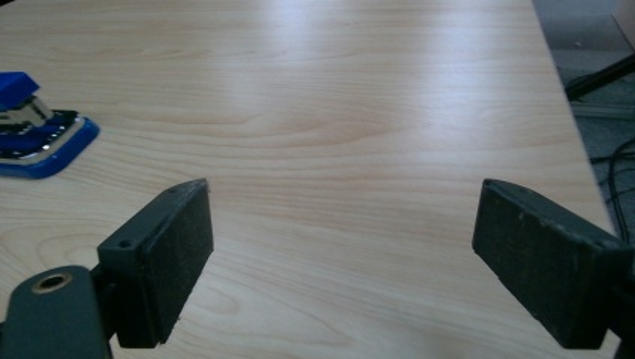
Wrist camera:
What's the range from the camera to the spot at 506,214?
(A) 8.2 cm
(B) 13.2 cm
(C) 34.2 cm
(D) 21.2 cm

(A) 8.2 cm

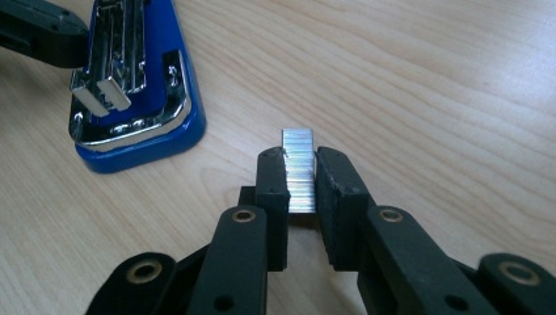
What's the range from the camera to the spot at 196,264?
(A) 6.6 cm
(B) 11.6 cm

(A) 6.6 cm

